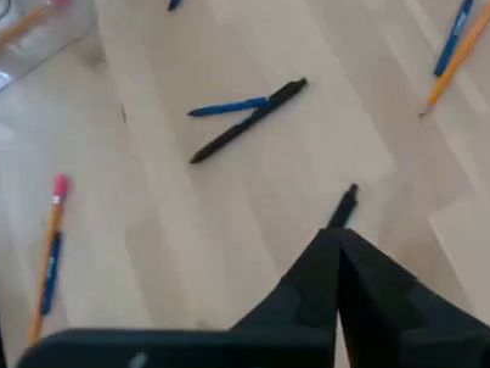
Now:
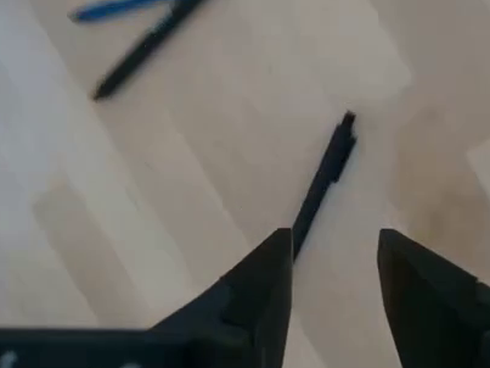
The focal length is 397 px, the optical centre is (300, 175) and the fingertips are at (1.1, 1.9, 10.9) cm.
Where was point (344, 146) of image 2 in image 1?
[349, 204]
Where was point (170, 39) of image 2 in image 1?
[249, 131]
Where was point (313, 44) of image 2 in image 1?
[335, 143]
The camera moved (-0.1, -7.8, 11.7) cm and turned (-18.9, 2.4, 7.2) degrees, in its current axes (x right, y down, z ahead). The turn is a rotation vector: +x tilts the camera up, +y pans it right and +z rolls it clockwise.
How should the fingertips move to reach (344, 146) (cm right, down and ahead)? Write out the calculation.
In image 1: (349, 204)
Lens distortion: small
Without the rotation = (349, 204) rotated by (18.9, -2.4, -7.2) degrees = (328, 66)
Parallax in y = 66 − 146 = -80 px
Pixels from centre = 66 − 175 = -109 px
Depth = (focal length × move down − pixels from centre × move ahead) ÷ parallax = (397 × (-7.8) − (-109) × 11.7) ÷ (-80) = (-3096.6 − (-1275.3)) ÷ (-80) = -1821.3 ÷ (-80) = 22.8 cm
Right of the camera = (x − centre x) × depth ÷ focal length = (344 − 300) × 22.8 ÷ 397 = 2.5 cm
Down from the camera = (y − centre y) × depth ÷ focal length = (146 − 175) × 22.8 ÷ 397 = -1.7 cm
Offset = (right, down, depth) − fingertips = (2.5, -1.7, 22.8) − (1.1, 1.9, 10.9) = (1.4, -3.6, 11.9) cm
Between the fingers? no
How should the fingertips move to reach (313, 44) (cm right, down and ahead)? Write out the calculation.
In image 1: (335, 143)
Lens distortion: small
Without the rotation = (335, 143) rotated by (18.9, -2.4, -7.2) degrees = (307, -1)
Parallax in y = -1 − 44 = -45 px
Pixels from centre = -1 − 175 = -176 px
Depth = (focal length × move down − pixels from centre × move ahead) ÷ parallax = (397 × (-7.8) − (-176) × 11.7) ÷ (-45) = (-3096.6 − (-2059.2)) ÷ (-45) = -1037.4 ÷ (-45) = 23.1 cm
Right of the camera = (x − centre x) × depth ÷ focal length = (313 − 300) × 23.1 ÷ 397 = 0.8 cm
Down from the camera = (y − centre y) × depth ÷ focal length = (44 − 175) × 23.1 ÷ 397 = -7.6 cm
Offset = (right, down, depth) − fingertips = (0.8, -7.6, 23.1) − (1.1, 1.9, 10.9) = (-0.3, -9.5, 12.2) cm
Between the fingers? no
